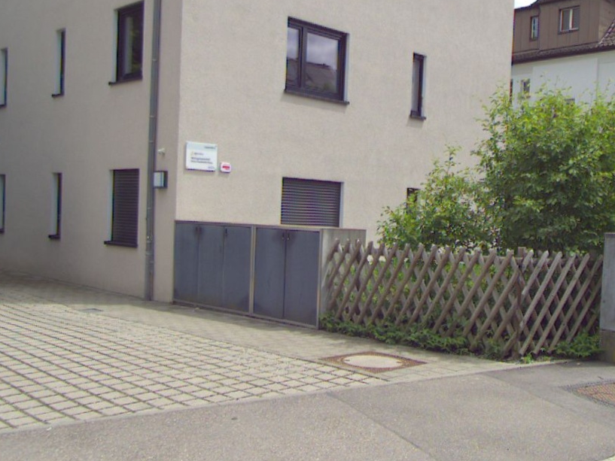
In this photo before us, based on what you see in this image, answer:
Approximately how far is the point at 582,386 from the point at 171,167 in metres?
7.51

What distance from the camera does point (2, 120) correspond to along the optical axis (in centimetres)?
1704

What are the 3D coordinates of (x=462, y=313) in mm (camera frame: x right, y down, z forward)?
(1687, 868, 7993)

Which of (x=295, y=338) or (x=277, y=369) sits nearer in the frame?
(x=277, y=369)

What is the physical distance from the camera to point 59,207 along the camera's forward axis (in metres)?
14.9

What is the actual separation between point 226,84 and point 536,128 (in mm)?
5970

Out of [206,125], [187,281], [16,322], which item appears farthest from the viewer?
[206,125]

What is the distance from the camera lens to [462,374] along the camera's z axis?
6625 mm

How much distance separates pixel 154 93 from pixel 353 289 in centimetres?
524

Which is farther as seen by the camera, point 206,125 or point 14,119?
point 14,119

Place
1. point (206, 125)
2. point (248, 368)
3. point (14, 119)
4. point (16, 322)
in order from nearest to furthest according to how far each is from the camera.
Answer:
point (248, 368)
point (16, 322)
point (206, 125)
point (14, 119)

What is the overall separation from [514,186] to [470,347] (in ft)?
5.96

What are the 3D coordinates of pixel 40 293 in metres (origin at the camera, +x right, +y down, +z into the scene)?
(-4.28, 0.97, 11.99)

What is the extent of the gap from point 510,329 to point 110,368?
394cm

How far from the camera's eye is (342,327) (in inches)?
358

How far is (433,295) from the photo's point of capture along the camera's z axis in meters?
8.27

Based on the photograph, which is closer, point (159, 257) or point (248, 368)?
point (248, 368)

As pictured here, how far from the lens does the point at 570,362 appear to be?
728cm

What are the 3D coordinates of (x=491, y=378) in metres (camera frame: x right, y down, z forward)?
(1.65, 1.28, 6.57)

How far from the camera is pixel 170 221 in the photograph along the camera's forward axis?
11894 millimetres

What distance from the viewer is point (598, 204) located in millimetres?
8245

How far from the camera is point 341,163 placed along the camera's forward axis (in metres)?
14.5

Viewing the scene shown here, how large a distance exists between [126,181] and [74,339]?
5.46 metres
